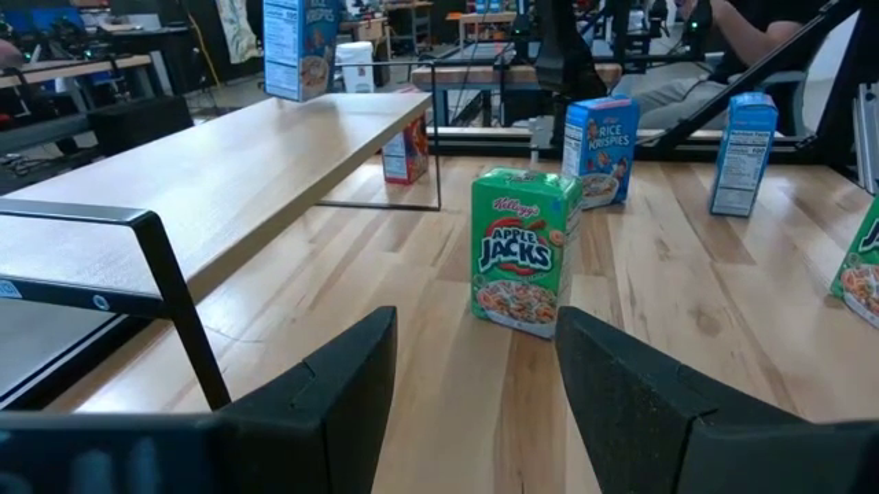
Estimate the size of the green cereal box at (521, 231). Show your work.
Physical span ≈ 12.3 cm
Opposite edges: (509, 326), (530, 172)
Apparent span = √((530 − 509)² + (326 − 172)²) = 155 px
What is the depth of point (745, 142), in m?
0.473
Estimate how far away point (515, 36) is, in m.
1.845
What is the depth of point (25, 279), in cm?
18.5
